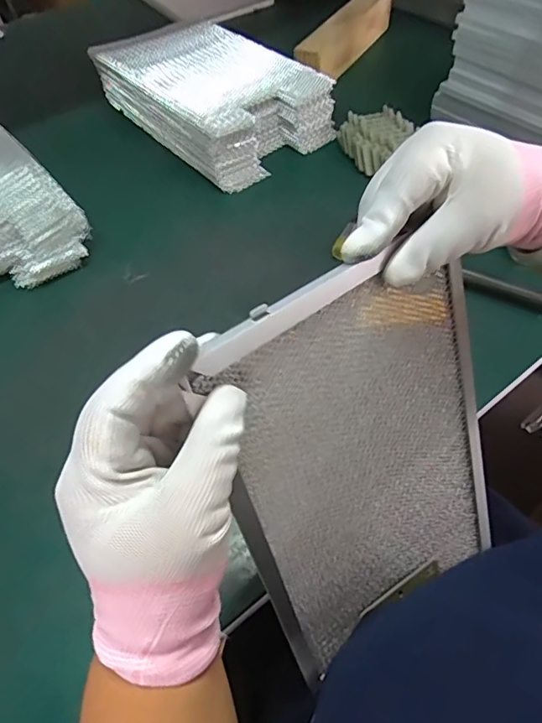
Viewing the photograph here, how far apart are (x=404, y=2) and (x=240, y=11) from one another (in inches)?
12.97

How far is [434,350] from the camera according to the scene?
1.103 ft

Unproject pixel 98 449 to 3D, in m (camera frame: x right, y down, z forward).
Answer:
(-0.069, 0.035, 0.194)

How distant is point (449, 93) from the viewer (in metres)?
0.668

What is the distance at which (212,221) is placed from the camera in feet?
2.022

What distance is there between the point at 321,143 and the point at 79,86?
2.207ft

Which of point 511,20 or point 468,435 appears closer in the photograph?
point 468,435

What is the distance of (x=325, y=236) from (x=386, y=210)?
0.338 m

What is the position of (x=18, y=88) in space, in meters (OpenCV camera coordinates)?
(-0.535, -0.579, 1.035)

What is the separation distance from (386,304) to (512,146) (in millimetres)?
107

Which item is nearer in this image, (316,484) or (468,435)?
(316,484)

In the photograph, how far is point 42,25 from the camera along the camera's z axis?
3.363 ft

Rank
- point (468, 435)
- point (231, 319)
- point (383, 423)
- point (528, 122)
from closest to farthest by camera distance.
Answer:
point (383, 423) < point (468, 435) < point (231, 319) < point (528, 122)

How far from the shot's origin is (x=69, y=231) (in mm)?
569

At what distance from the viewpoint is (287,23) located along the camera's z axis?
1.021 meters

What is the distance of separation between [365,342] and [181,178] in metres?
0.508

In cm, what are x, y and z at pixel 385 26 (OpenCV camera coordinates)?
(20.8, -61.0, 88.8)

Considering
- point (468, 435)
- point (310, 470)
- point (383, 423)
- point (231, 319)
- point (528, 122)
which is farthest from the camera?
point (528, 122)

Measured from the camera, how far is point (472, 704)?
7.69 inches

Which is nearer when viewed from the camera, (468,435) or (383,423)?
(383,423)

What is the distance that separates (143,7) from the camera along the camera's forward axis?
3.475 feet

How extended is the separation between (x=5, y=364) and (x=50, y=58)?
848mm

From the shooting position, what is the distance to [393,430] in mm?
339
